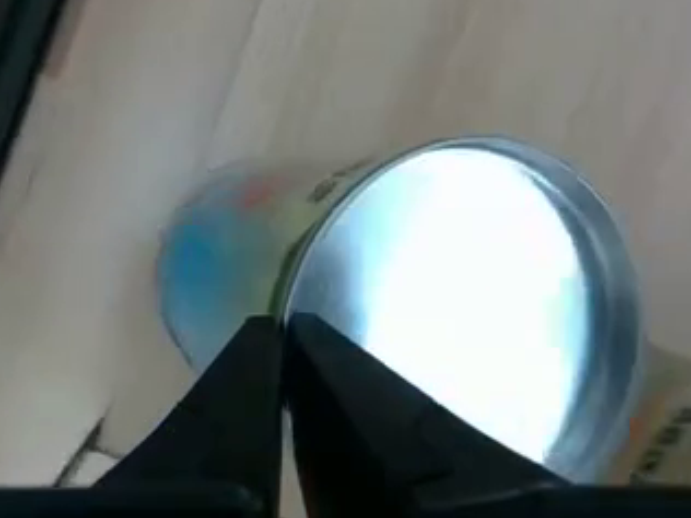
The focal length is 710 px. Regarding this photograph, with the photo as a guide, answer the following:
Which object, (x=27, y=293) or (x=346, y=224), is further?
(x=27, y=293)

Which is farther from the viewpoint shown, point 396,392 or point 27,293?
point 27,293

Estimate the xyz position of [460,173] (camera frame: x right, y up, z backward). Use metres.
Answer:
(0.019, 0.015, -0.126)

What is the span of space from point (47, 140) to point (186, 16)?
7.3cm

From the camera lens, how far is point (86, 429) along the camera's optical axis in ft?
0.881

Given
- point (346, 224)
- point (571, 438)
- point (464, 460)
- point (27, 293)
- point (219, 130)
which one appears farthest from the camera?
point (27, 293)

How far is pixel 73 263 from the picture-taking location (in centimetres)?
26.2

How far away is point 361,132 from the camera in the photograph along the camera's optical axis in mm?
233

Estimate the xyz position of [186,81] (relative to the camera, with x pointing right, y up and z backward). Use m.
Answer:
(-0.061, 0.068, -0.264)

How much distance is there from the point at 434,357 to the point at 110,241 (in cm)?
17.5

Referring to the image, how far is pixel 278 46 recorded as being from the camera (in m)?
0.229

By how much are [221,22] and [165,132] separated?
4.7 cm

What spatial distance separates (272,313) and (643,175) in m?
0.176

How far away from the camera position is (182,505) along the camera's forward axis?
1.37 inches

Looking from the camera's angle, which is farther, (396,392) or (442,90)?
(442,90)

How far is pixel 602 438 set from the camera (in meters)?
0.138

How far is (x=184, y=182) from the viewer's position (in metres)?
0.266

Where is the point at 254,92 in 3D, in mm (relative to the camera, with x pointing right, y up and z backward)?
(-30, 54, -229)

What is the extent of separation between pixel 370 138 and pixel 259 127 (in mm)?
36

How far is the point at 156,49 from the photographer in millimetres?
262

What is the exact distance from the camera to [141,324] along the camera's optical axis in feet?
0.874

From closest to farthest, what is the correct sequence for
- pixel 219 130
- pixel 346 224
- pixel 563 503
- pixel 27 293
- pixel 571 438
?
pixel 563 503 → pixel 346 224 → pixel 571 438 → pixel 219 130 → pixel 27 293

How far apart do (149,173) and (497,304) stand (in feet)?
0.569
